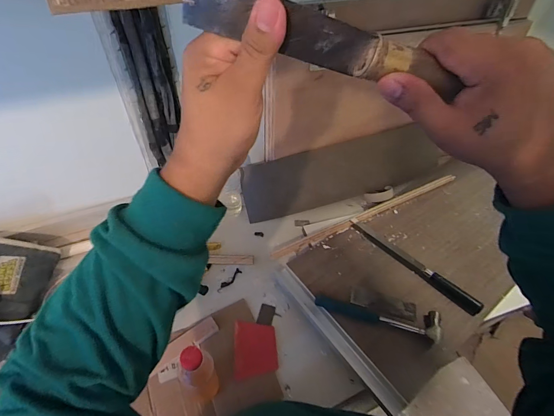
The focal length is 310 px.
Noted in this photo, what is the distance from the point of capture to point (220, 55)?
209 millimetres

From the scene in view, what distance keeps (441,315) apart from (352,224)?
0.27 meters

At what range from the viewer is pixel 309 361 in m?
0.61

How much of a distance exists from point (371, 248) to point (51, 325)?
64.1 centimetres

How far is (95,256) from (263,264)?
1.739 ft

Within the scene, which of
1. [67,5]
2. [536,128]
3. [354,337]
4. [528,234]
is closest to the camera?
[67,5]

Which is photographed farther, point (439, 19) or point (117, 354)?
point (439, 19)

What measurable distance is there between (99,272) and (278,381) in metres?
0.47

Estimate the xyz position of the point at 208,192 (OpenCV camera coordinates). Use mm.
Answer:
(-55, -12, 247)

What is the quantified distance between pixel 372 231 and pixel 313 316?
0.879 ft

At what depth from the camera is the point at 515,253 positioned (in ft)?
0.95

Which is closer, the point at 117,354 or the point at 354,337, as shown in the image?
the point at 117,354

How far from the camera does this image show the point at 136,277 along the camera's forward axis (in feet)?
0.77

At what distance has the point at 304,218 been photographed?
84.5 cm

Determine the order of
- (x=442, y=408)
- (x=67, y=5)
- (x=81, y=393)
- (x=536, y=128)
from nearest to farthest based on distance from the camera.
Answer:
(x=67, y=5)
(x=536, y=128)
(x=81, y=393)
(x=442, y=408)

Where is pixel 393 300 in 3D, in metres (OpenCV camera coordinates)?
(0.245, 0.195, 0.654)

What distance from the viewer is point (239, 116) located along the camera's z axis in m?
0.21

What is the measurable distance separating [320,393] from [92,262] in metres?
0.50

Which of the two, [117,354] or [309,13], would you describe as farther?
[117,354]

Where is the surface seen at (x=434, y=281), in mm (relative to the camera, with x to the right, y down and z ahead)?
(341, 158, 671)

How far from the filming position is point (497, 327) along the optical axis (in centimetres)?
147.8

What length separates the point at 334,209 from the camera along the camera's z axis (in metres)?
0.87

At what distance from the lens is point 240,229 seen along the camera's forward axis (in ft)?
2.71
